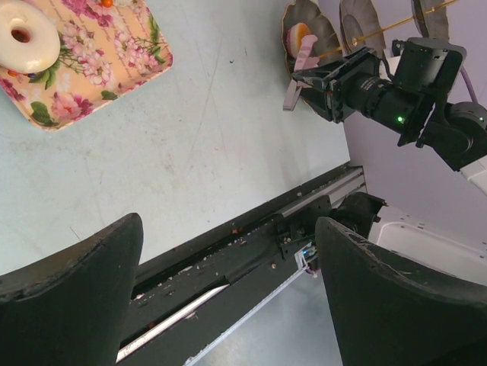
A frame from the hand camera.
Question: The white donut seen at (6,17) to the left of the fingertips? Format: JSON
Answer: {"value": true}

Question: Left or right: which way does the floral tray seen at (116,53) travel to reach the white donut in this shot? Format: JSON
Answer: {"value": "left"}

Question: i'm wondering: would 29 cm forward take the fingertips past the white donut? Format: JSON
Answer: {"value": true}

